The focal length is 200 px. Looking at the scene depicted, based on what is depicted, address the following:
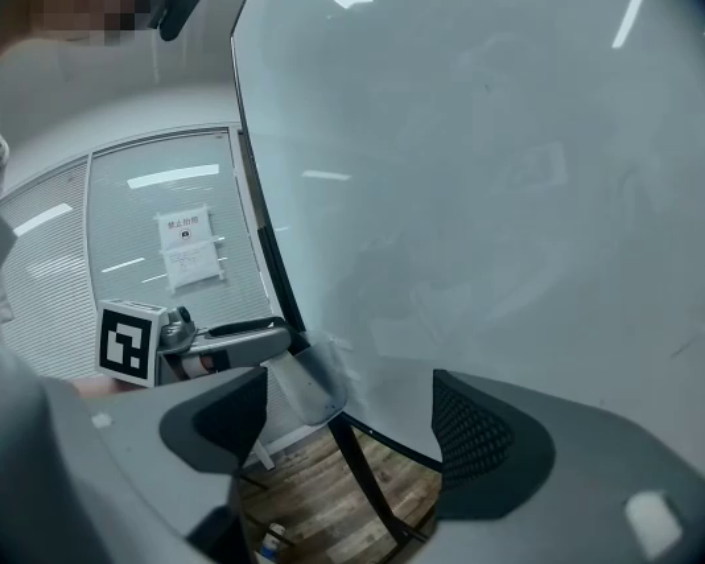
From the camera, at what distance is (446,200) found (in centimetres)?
9.6

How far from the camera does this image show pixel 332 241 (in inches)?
7.10

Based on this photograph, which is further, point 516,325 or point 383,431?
point 383,431

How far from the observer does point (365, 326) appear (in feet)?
0.588

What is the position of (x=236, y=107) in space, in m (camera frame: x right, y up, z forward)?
(-0.940, 1.436, 1.171)

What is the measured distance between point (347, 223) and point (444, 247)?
0.081 m

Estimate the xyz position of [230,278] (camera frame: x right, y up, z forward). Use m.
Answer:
(-0.760, 0.023, 1.122)

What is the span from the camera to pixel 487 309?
0.096 metres

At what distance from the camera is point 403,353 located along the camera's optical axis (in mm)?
153

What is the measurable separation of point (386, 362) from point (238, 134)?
1.816 metres

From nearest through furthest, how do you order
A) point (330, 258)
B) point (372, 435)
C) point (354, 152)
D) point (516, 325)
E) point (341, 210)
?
point (516, 325) < point (354, 152) < point (341, 210) < point (330, 258) < point (372, 435)

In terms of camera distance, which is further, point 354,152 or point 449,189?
point 354,152

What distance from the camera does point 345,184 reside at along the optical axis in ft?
0.482

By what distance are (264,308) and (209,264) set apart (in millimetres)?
443

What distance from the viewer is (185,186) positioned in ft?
3.236

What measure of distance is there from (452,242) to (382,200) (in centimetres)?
5.4

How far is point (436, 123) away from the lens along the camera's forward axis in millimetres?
84

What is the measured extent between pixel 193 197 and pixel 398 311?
1.482 metres

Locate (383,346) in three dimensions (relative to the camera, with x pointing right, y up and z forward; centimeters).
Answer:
(2.7, -5.6, 16.8)

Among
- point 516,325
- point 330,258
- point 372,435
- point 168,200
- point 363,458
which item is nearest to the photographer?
point 516,325

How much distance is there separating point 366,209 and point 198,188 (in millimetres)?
1469

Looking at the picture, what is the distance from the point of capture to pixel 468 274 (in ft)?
0.327
